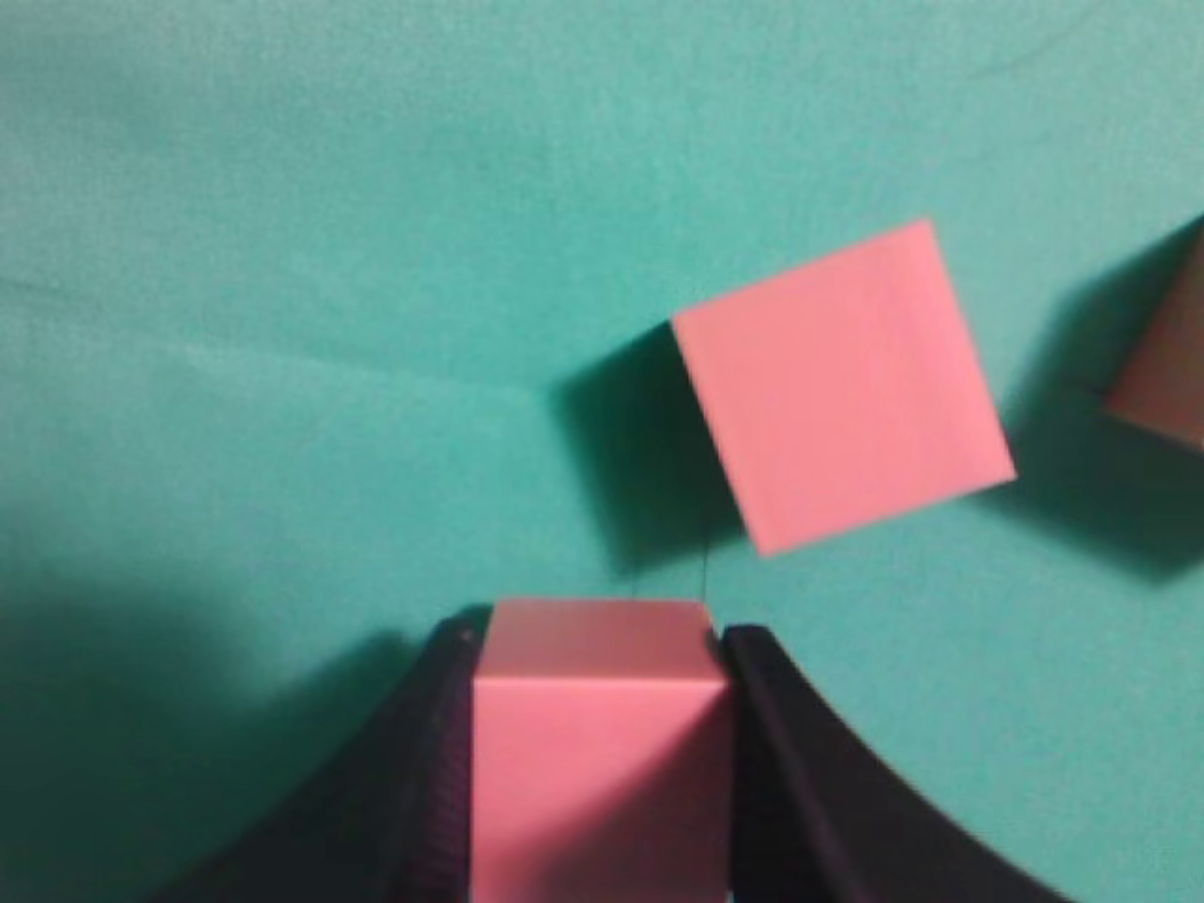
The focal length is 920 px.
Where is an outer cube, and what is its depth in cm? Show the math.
Pixel: (599, 697)
Edge pixels: (475, 751), (732, 751)
Size in pixels = 732 − 475 = 257 px
Physical size ≈ 2.9 cm
Distance = focal length × physical size ÷ size in pixels = 920 × 2.9 ÷ 257 = 10.4 cm
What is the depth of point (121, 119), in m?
0.143
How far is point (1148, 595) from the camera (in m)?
0.131
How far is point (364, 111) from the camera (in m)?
0.136
